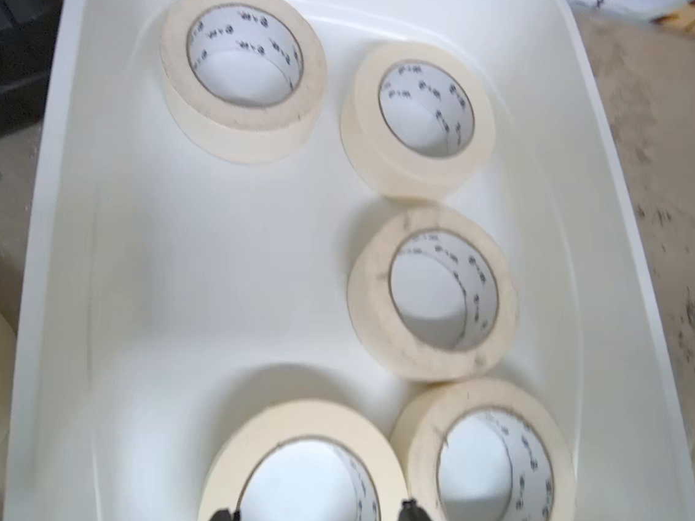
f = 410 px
the art tape physical width:
12 centimeters
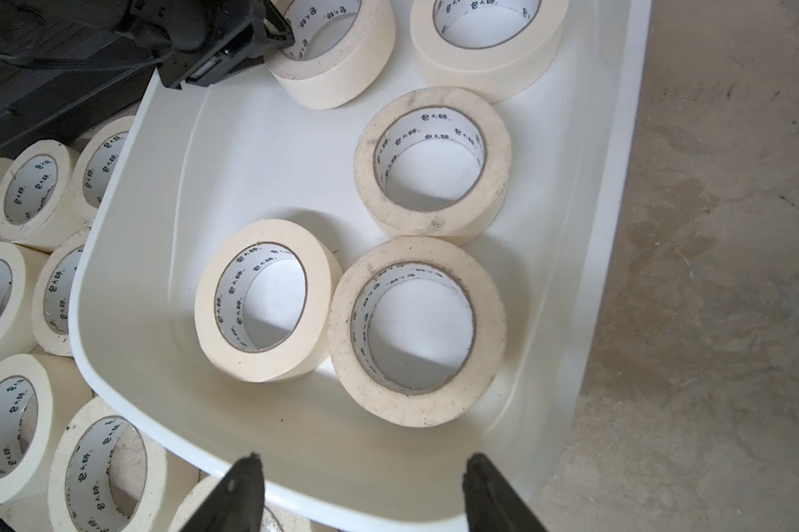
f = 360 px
the tape physical width:
11 centimeters
